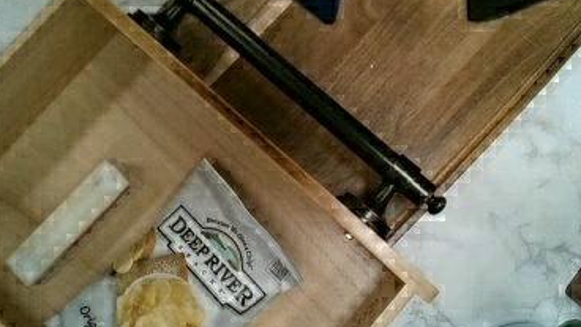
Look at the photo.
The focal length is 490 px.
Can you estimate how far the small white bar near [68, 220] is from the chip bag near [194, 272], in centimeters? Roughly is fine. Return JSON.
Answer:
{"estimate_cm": 12}
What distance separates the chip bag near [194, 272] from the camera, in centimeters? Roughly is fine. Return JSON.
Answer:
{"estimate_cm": 39}
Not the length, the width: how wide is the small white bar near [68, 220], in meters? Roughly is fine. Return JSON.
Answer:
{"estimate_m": 0.03}
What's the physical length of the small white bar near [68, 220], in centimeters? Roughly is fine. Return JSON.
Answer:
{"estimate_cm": 12}
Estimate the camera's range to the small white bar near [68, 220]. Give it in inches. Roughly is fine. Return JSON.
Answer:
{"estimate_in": 16}
